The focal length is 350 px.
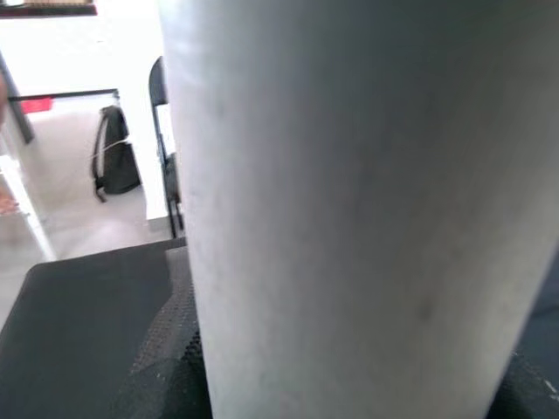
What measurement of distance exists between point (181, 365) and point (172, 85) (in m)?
0.048

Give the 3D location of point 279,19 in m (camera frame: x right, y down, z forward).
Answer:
(0.000, -0.020, 0.038)

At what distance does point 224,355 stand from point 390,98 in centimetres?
4.9

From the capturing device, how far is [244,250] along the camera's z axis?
5.0cm

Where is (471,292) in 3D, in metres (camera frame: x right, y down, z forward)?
(0.027, 0.012, 0.049)

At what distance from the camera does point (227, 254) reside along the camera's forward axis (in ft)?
0.171

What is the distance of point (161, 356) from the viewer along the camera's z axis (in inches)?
2.48

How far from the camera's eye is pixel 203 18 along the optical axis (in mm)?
41

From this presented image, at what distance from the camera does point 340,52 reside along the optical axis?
0.038 meters

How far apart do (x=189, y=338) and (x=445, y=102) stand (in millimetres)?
57

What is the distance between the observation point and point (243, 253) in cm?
5.0

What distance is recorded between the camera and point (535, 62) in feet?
0.123

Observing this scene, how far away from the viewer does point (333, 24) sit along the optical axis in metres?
0.037

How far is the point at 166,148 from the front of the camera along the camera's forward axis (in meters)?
1.132

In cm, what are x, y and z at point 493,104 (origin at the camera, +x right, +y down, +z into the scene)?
(2.4, -1.1, 3.9)

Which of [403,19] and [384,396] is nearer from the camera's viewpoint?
[403,19]

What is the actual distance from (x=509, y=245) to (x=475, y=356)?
2.1 cm

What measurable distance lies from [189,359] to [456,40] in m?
0.063
